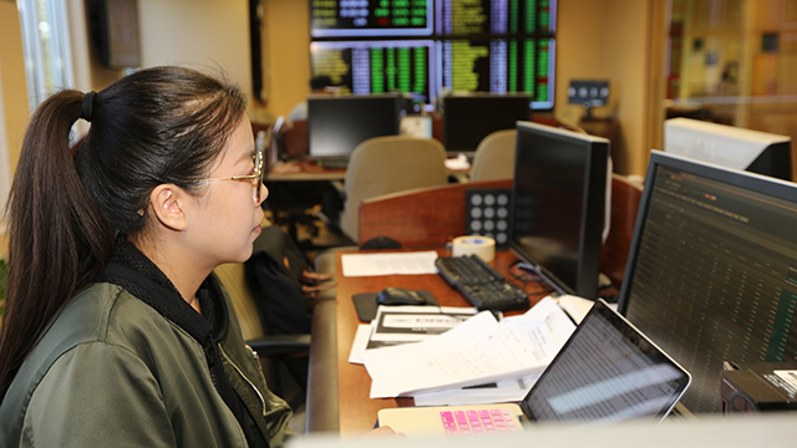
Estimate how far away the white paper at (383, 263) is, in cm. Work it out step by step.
Opposite edges: (341, 266), (435, 262)
Physical size ≈ 29.2 cm
Size in the image = √((435 − 341)² + (266 − 262)²) = 94 px
Focal length ≈ 620 px
Depth = focal length × physical size ÷ size in the image = 620 × 29.2 ÷ 94 = 192.6 cm
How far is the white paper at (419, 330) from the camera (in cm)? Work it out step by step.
Opposite edges: (348, 360), (477, 311)
Physical size ≈ 29.7 cm
Size in the image = √((477 − 348)² + (360 − 311)²) = 138 px
Depth = focal length × physical size ÷ size in the image = 620 × 29.7 ÷ 138 = 133.4 cm
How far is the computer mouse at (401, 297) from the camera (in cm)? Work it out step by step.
Opposite edges: (377, 298), (425, 298)
Physical size ≈ 11.7 cm
Size in the image = 425 − 377 = 48 px
Depth = focal length × physical size ÷ size in the image = 620 × 11.7 ÷ 48 = 151.1 cm
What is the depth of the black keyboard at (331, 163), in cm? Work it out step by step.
Opposite edges: (316, 162), (348, 162)
Physical size ≈ 21.9 cm
Size in the image = 348 − 316 = 32 px
Depth = focal length × physical size ÷ size in the image = 620 × 21.9 ÷ 32 = 424.3 cm
